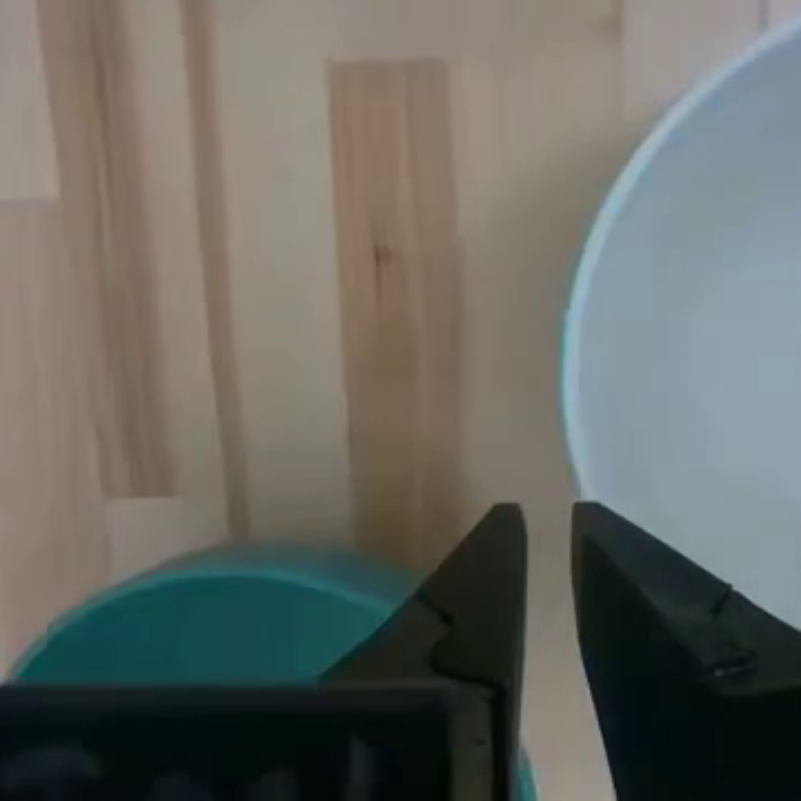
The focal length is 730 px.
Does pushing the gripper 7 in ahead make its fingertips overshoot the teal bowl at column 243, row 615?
Yes.
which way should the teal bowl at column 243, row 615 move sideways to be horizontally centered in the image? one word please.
Right.
